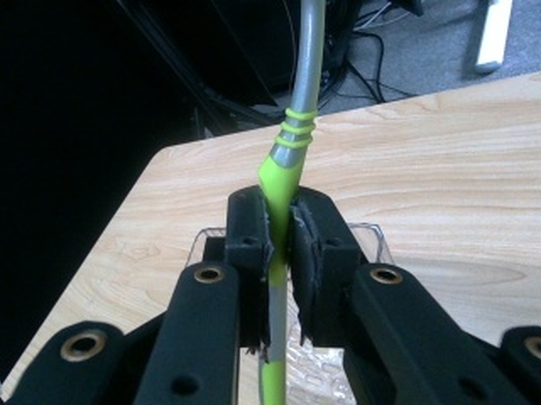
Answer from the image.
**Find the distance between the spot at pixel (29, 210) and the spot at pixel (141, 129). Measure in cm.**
46.0

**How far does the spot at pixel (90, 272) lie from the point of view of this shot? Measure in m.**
0.482

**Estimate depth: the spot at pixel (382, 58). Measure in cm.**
157.8

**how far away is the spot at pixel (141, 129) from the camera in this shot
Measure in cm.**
125.1

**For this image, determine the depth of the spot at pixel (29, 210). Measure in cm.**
94.8

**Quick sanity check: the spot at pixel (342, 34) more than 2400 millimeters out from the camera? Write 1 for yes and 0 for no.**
0

